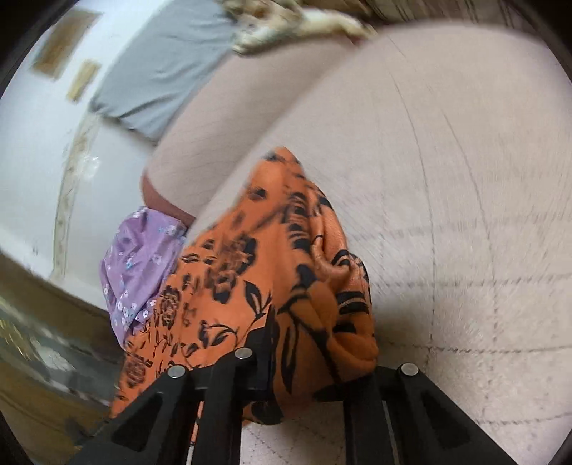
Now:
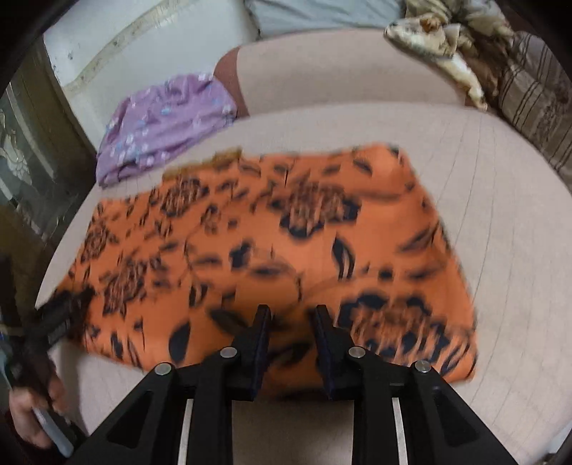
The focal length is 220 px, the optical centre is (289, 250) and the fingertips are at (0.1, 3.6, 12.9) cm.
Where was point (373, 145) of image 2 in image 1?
[257, 168]
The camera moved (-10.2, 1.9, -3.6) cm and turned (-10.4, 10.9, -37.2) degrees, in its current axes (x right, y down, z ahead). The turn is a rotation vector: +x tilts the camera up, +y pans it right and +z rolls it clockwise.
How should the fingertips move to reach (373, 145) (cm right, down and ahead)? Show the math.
Same point in image 1: (257, 168)
Lens distortion: too large to triangulate
Depth by eye: about 22.0 cm
Right of the camera: about 9.6 cm
Down from the camera: about -12.2 cm
From the fingertips = (right, down, depth) - fingertips = (9.6, -12.2, 22.0) - (0.1, 3.6, 12.9) = (9.5, -15.8, 9.1) cm
Between the fingers? no
